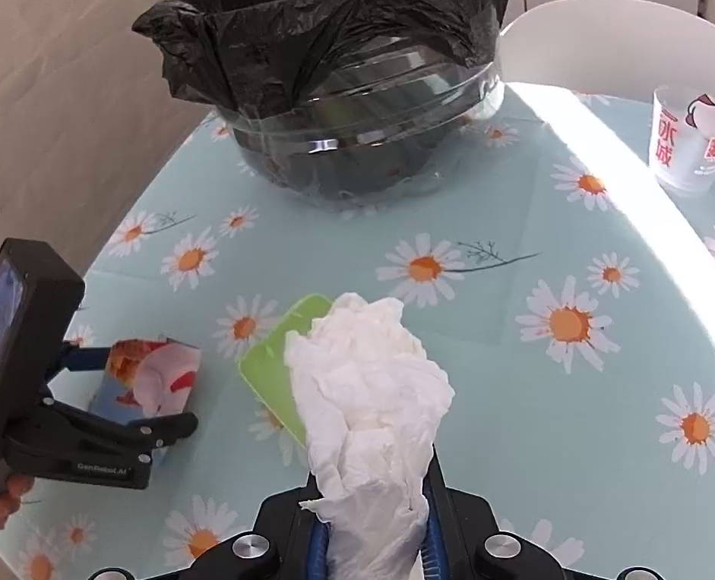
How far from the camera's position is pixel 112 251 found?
0.44 metres

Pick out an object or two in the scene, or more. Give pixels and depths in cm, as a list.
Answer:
- paper cup [691, 138]: 26.1 cm
- black bag [353, 66]: 24.8 cm
- crumpled white tissue [372, 400]: 9.7 cm
- white chair [634, 43]: 41.6 cm
- wrapper [152, 381]: 27.0 cm

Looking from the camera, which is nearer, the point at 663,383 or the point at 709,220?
the point at 663,383

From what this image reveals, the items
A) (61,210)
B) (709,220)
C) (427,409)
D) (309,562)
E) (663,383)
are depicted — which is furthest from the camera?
(61,210)

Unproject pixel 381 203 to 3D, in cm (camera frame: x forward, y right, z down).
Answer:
(37.0, 1.9, -6.9)

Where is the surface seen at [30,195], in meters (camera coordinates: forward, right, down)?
(0.532, -0.456, -0.146)

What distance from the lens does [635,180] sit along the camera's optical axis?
0.33 m

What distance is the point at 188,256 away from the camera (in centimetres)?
39.3

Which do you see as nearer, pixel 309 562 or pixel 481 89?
pixel 309 562

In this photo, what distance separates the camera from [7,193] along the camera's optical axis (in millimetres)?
495

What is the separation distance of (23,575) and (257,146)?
1.262 ft

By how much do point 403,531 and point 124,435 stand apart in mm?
202

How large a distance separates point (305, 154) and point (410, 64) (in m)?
0.10

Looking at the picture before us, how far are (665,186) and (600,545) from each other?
27.9 centimetres

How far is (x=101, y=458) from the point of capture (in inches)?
8.29

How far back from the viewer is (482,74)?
29.1cm

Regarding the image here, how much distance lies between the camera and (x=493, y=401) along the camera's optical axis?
25.3 cm

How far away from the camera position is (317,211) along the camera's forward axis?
1.261ft
